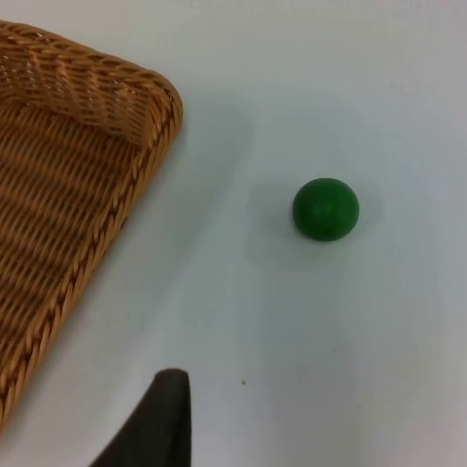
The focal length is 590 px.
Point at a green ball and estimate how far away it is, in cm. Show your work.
Pixel: (326, 208)
Edge pixels: (291, 210), (359, 210)
Size in pixels = 359 - 291 = 68 px
Physical size ≈ 4.4 cm
Depth = focal length · physical size / size in pixels = 590 · 4.4 / 68 = 38.2 cm
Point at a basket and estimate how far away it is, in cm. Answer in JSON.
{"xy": [149, 126], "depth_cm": 39.5}
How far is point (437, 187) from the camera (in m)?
0.422
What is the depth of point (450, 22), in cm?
47.8
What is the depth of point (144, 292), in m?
0.399
